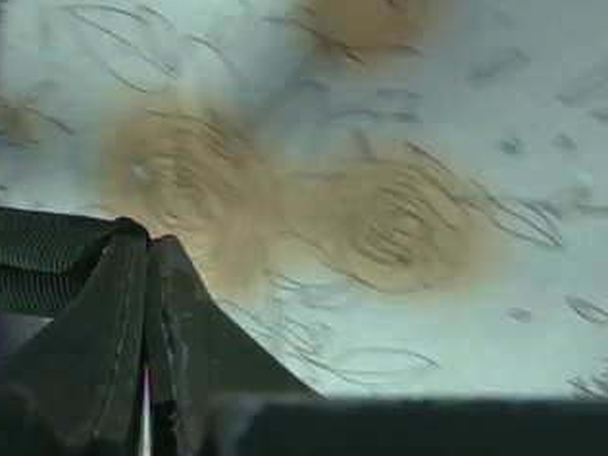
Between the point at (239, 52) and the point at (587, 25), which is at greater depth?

the point at (239, 52)

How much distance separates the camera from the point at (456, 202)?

0.145 meters

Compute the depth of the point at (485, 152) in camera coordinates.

0.139 meters

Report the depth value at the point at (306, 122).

0.148 meters

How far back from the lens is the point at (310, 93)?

0.145 meters

